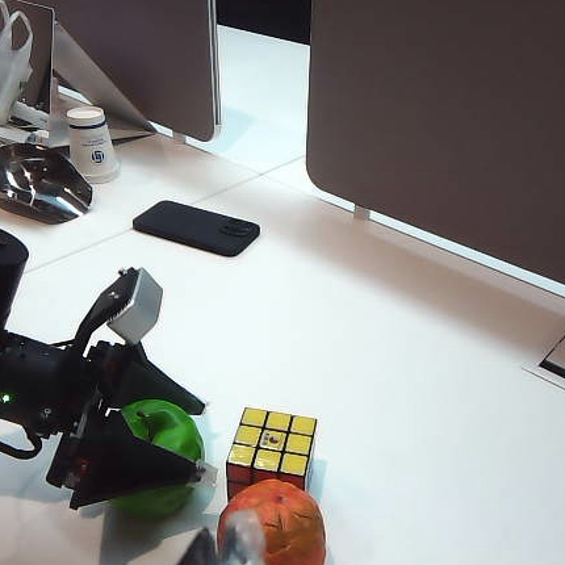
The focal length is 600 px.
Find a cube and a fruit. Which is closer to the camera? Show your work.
Cube: pixel (273, 440), depth ≈ 43.7 cm
Fruit: pixel (288, 511), depth ≈ 37.6 cm
Comparison: 37.6 < 43.7
Closer: fruit
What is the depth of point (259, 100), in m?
1.260
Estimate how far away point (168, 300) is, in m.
0.679
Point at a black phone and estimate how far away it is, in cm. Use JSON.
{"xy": [192, 226], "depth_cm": 79.5}
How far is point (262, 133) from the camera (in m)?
1.104
